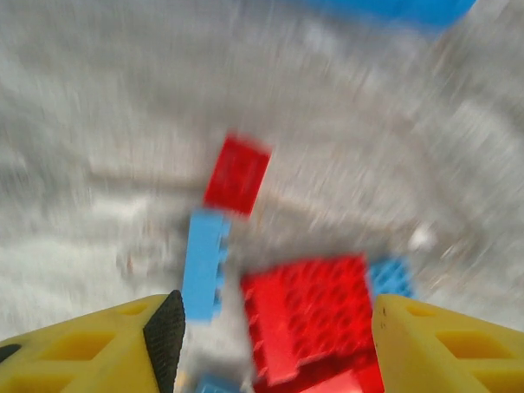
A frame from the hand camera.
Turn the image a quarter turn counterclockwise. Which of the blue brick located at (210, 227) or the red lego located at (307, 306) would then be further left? The blue brick.
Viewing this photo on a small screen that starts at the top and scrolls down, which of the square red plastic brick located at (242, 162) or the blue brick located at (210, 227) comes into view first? The square red plastic brick.
